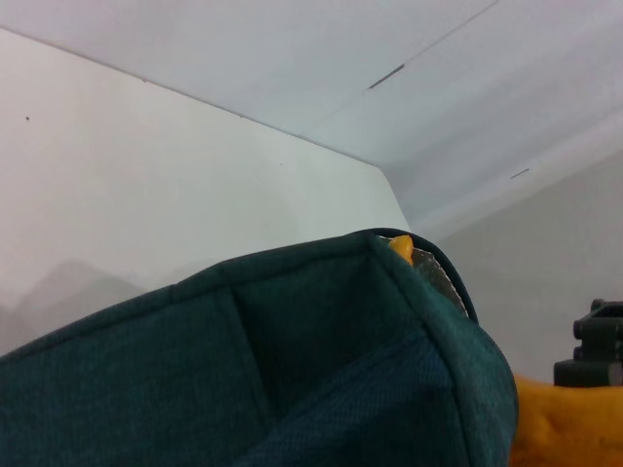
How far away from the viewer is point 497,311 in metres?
1.639

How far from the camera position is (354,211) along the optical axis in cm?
73.8

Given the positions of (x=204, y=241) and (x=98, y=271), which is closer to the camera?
(x=98, y=271)

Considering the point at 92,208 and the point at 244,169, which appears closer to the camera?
the point at 92,208

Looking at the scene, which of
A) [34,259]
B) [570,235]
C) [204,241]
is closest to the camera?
[34,259]

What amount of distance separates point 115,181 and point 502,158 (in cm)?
87.0

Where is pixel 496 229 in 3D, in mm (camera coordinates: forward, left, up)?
(1628, -524, 20)

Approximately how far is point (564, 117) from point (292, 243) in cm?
66.1

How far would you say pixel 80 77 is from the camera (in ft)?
1.391

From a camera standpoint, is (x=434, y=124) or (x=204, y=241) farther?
(x=434, y=124)

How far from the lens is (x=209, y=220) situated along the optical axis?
477mm

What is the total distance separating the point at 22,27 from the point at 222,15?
137mm

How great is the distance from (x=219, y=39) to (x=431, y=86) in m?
0.312

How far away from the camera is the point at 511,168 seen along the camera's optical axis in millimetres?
1210

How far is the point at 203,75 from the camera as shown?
1.667 feet

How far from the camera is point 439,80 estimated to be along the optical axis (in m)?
0.689

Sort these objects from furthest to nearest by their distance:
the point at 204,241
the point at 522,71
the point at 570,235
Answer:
the point at 570,235 → the point at 522,71 → the point at 204,241

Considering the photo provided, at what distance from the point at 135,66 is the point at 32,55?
0.086 metres

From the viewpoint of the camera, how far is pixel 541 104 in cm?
90.3

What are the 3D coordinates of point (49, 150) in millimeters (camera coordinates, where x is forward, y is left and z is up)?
(370, 158, 53)

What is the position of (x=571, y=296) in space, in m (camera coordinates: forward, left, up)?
(1.552, -0.691, -0.155)

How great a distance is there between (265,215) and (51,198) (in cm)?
22.9

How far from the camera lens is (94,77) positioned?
43.7cm
